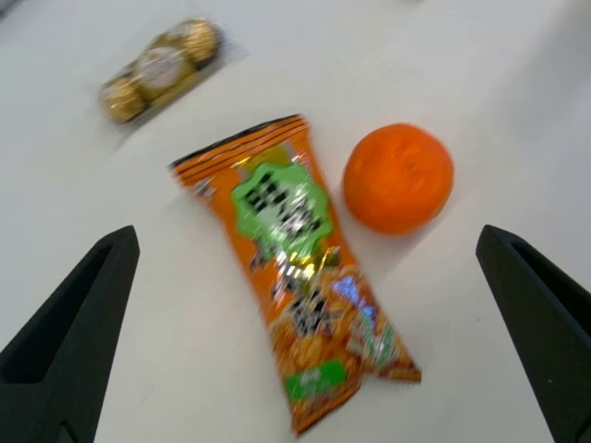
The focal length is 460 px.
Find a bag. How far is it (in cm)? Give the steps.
Position in the image: (301, 267)
Endpoints: (233, 135), (352, 396)
Size in the image = √((352 − 233)² + (396 − 135)²) = 287 px
Physical size ≈ 21.0 cm
Distance from the camera = focal length × physical size ÷ size in the image = 460 × 21.0 ÷ 287 = 33.7 cm
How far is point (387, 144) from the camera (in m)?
0.293
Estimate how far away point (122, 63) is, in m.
0.395
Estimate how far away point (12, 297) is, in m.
0.380
